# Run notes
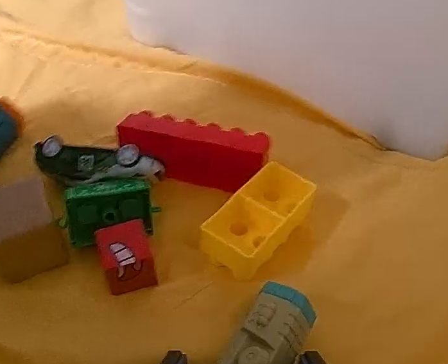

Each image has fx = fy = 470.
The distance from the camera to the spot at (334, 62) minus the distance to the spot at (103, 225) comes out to 1.8 in.
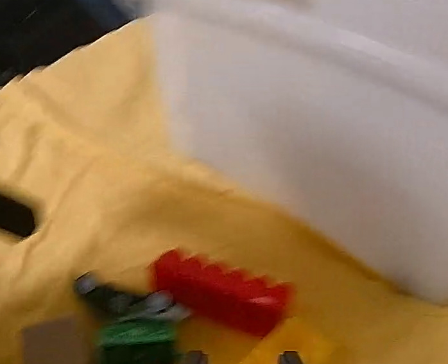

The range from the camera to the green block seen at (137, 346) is 7.8 in.
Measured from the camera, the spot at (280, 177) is 10.8 in away.
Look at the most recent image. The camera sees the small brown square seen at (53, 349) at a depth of 7.5 in.
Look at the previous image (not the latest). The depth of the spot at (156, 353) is 6.5 in.
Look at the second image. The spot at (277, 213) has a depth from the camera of 11.4 in.
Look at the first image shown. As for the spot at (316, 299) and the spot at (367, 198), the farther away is the spot at (367, 198).
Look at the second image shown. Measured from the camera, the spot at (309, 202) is 10.6 in away.
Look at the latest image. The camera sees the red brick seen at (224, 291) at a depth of 8.7 in.
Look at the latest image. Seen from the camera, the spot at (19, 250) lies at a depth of 10.6 in.
